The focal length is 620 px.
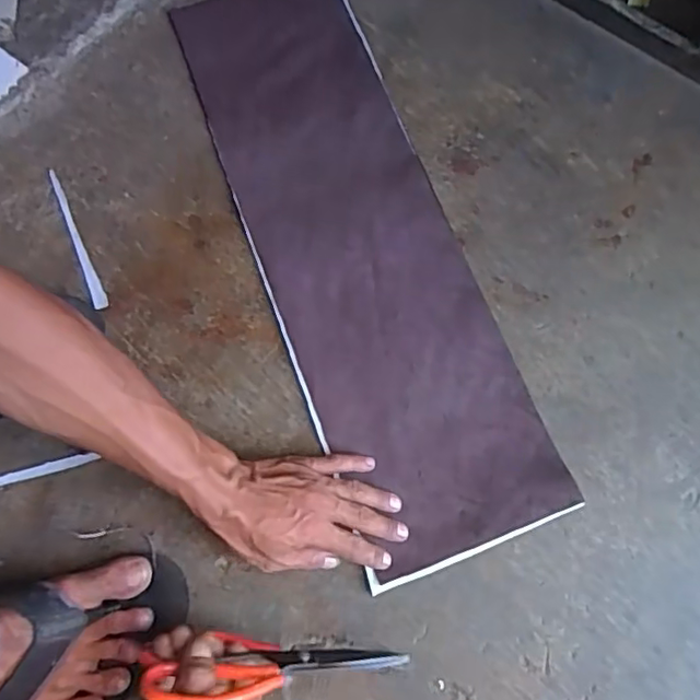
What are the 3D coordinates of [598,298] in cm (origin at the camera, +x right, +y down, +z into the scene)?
(26.2, -5.5, 64.4)

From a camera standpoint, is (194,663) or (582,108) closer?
(194,663)

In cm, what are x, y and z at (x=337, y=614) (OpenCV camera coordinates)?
(-1.0, 23.3, 56.3)

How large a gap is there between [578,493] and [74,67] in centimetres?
72.3

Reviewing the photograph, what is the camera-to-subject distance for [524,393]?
611 mm

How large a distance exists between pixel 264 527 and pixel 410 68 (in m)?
0.527

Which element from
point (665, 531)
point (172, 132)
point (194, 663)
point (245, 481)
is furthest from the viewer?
point (172, 132)

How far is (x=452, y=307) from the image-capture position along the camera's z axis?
632 mm

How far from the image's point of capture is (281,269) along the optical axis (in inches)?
25.31

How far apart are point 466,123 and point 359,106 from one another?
124mm

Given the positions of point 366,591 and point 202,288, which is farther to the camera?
point 202,288

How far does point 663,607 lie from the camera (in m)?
0.565

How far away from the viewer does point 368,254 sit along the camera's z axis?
0.643 m

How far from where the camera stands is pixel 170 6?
2.453 ft

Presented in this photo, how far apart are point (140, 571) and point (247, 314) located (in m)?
0.253

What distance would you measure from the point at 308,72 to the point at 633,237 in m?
0.409

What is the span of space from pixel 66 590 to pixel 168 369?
0.207m

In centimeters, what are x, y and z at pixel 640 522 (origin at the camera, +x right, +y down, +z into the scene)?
(27.4, 16.1, 58.5)

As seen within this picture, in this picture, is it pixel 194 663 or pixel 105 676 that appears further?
pixel 105 676

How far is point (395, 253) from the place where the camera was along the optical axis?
0.642 meters

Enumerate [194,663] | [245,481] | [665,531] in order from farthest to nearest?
[665,531] > [245,481] > [194,663]

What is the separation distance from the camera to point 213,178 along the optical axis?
0.679 metres

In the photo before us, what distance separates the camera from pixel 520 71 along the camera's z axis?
711 mm
